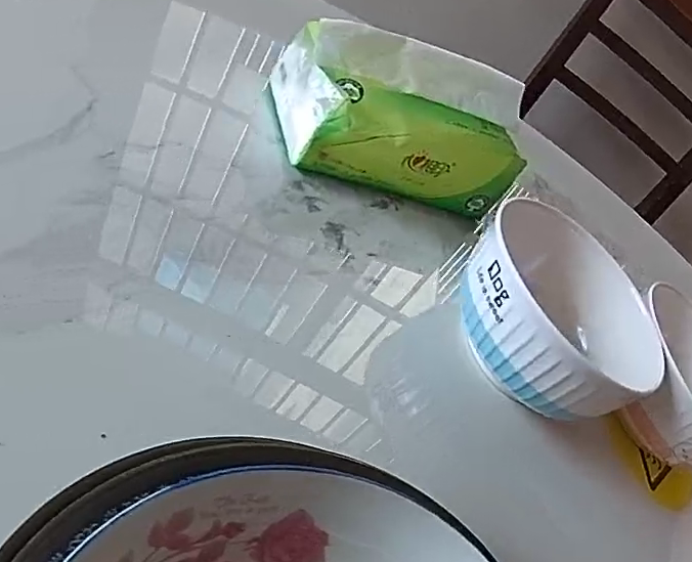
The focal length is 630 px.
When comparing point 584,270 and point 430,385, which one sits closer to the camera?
point 430,385

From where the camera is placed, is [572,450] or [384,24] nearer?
[572,450]

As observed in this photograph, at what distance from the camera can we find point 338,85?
1.050 feet

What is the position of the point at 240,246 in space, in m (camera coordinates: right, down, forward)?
(-0.046, -0.016, 0.275)

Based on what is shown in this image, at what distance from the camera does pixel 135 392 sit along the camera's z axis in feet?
0.67

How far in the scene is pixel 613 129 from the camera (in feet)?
3.46

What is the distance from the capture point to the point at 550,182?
1.761 ft

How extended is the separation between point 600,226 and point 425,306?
320 mm

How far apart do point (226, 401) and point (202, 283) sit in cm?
5.6

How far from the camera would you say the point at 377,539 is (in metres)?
0.18

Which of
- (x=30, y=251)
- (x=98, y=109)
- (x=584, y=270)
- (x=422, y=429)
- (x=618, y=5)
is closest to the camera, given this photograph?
(x=30, y=251)

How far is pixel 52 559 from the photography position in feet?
0.41

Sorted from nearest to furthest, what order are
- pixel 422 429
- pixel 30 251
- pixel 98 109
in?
pixel 30 251
pixel 422 429
pixel 98 109

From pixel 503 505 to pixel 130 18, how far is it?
36.3 cm

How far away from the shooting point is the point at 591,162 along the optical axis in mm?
1105

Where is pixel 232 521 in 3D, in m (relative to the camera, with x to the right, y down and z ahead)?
(-0.030, 0.065, 0.161)

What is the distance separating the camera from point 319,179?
0.34 meters

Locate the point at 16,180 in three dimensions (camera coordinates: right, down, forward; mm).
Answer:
(-135, -50, 243)

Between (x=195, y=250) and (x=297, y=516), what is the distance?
0.430ft

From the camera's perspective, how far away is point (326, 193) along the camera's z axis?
0.33 meters

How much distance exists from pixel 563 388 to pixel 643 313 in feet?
0.30

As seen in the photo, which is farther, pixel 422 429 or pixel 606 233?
pixel 606 233

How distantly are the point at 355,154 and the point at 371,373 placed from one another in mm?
127
